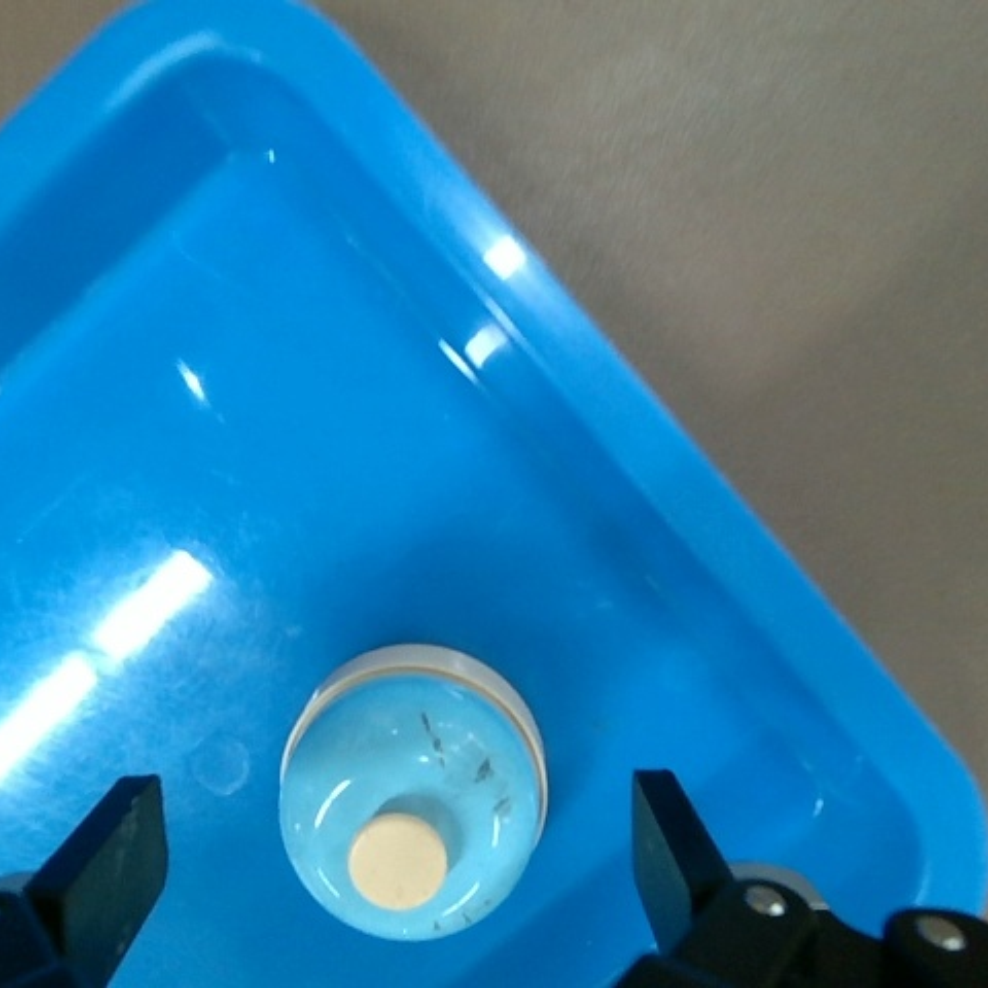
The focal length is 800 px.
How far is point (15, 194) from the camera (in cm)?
15.9
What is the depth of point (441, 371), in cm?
19.2
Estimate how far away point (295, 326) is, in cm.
19.2
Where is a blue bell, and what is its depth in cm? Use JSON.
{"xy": [410, 801], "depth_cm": 16.9}
